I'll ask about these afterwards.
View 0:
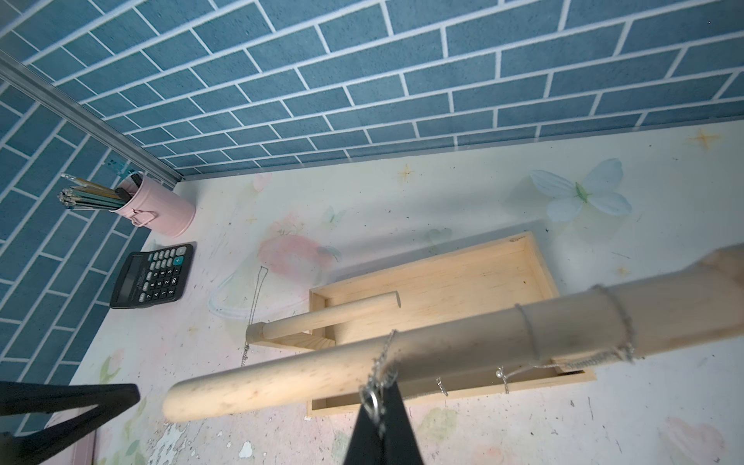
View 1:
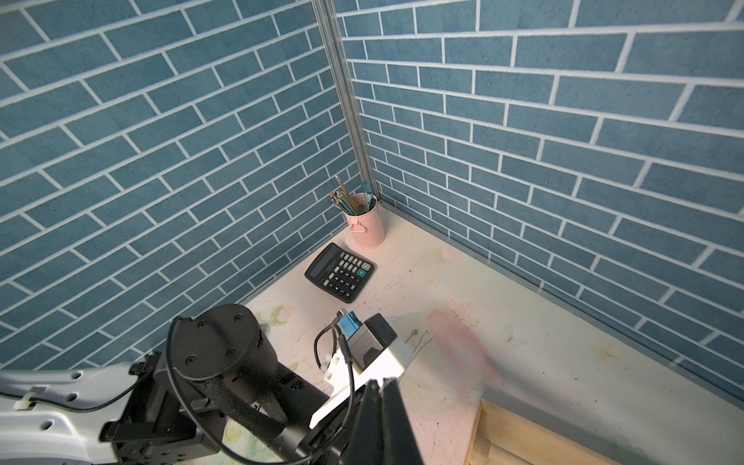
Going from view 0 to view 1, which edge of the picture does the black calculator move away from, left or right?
Left

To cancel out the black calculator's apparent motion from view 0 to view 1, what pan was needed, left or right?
Right

